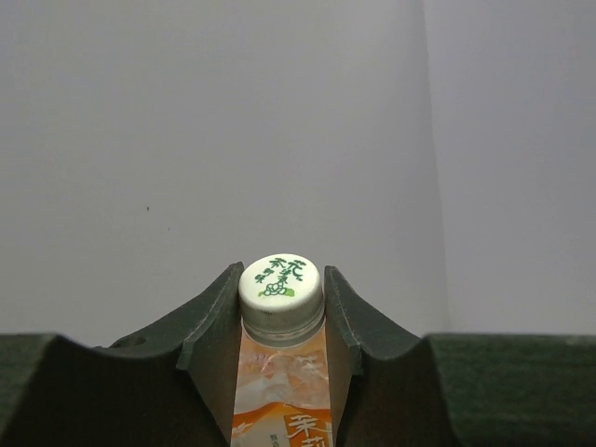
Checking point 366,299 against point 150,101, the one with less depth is point 150,101.
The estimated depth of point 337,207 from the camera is 0.566m.
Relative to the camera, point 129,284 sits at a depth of 0.358m.
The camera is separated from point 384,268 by 0.663m.
